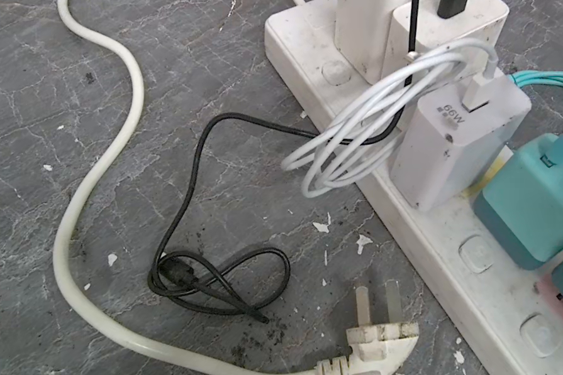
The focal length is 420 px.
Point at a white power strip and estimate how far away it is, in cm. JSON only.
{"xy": [534, 358], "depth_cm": 18.6}
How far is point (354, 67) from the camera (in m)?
0.256
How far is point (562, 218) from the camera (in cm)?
17.2
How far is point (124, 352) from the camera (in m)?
0.202
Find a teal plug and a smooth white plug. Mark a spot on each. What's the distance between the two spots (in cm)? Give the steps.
Teal plug: pixel (543, 201), depth: about 17.7 cm
Smooth white plug: pixel (383, 342), depth: about 18.9 cm
Difference in the image plane: about 8.8 cm
Depth difference = 18.9 - 17.7 = 1.2 cm
Total distance = sqrt(difference in the image plane^2 + depth difference^2) = sqrt(8.8^2 + 1.2^2) = 8.9 cm
